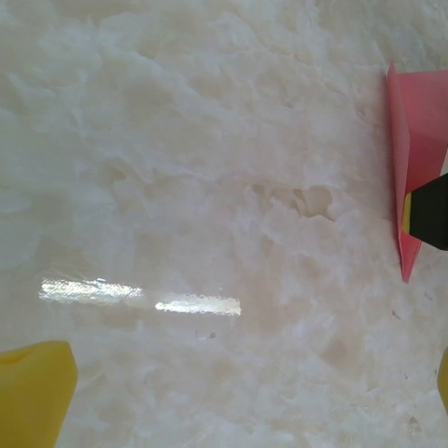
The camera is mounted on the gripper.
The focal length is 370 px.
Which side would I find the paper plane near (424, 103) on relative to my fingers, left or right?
Right, no doubt.
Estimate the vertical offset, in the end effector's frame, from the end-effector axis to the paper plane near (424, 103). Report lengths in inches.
The gripper should go 1.1 inches up.
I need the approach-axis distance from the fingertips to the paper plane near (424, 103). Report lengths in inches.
Something like 10.7 inches.
